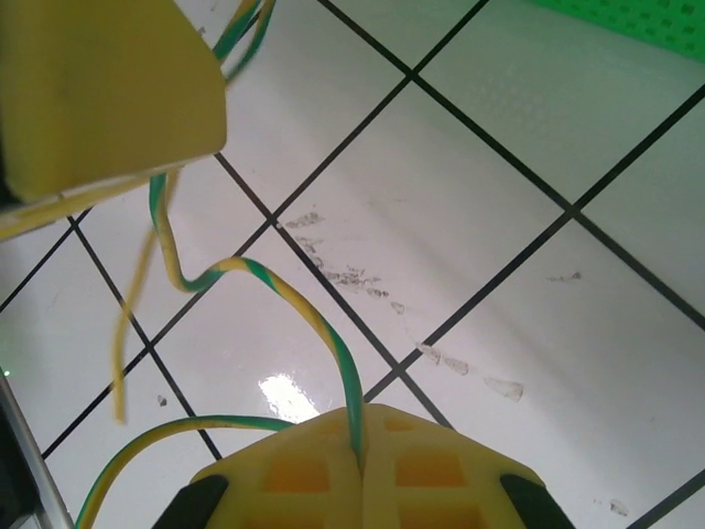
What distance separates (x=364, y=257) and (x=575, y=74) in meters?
0.12

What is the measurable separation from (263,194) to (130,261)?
0.09 metres

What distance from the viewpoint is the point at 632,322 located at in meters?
0.17

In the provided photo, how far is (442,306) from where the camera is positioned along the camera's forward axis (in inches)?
7.57

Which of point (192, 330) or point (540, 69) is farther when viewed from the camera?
point (192, 330)

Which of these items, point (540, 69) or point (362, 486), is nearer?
point (362, 486)

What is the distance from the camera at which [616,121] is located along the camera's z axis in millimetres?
179

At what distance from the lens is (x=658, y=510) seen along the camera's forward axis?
157 millimetres

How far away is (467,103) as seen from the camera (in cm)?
20.1

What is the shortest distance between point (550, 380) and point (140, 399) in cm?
20.8

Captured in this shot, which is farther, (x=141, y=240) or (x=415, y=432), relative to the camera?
(x=141, y=240)

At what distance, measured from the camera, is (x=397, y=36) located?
0.713ft

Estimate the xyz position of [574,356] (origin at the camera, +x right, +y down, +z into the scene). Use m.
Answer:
(0.089, 0.035, 0.173)

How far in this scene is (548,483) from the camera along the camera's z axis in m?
0.17

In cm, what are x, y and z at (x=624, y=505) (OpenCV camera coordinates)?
(10.1, 8.8, 16.1)

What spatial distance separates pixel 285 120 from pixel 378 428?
0.19 meters

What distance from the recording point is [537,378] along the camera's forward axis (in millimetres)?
176
